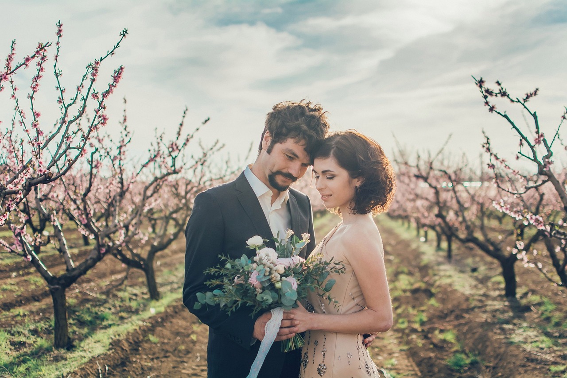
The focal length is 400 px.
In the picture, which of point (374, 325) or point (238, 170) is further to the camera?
point (238, 170)

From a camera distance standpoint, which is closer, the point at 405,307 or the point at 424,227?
the point at 405,307

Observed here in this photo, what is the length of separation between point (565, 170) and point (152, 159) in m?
12.7

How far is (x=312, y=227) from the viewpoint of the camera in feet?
11.6

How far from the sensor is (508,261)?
877 cm

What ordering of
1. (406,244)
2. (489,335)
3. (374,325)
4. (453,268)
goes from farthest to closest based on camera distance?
(406,244) → (453,268) → (489,335) → (374,325)

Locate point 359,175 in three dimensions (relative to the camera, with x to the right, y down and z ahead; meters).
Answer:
(0.51, -0.09, 2.72)

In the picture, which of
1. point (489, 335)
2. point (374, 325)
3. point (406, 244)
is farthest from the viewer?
point (406, 244)

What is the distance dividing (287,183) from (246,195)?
34 cm

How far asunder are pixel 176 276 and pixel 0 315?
188 inches

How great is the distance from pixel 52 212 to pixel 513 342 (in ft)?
25.5

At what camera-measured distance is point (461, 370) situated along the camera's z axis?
19.0ft

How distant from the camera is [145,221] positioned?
2180cm

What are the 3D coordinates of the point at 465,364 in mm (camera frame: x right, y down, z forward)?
(2694, 2602, 5973)

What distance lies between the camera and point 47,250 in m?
11.1

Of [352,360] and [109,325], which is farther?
[109,325]

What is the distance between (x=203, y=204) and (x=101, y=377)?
147 inches

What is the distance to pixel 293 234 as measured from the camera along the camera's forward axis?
3.11 meters

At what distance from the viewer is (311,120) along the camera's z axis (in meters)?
2.97

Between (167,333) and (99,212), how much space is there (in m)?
11.5

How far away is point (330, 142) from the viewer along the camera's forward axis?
279 centimetres

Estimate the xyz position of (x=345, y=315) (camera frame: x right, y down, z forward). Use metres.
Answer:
(0.38, 0.77, 2.46)

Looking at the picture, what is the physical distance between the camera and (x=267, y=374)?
8.46 feet
